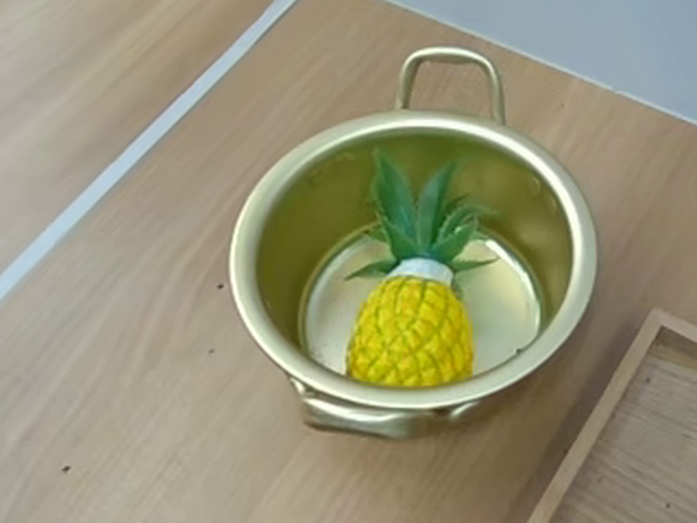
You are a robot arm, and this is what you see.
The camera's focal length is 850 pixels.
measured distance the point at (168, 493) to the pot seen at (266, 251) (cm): 12.5
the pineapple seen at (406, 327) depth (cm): 37.9
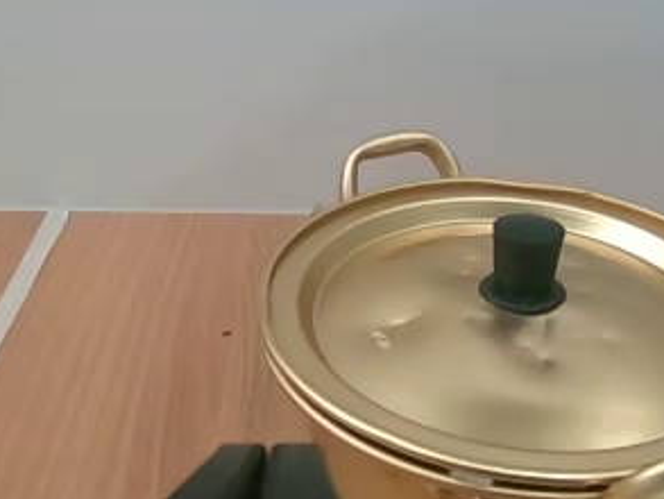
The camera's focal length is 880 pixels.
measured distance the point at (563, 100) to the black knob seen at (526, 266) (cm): 22.2
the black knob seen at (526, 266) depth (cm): 27.2
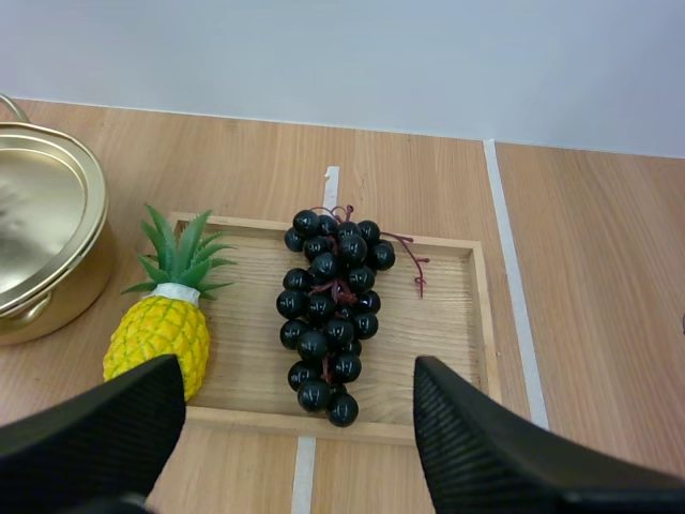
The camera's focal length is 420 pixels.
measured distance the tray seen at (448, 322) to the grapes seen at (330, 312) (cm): 10.1
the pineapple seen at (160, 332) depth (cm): 24.7
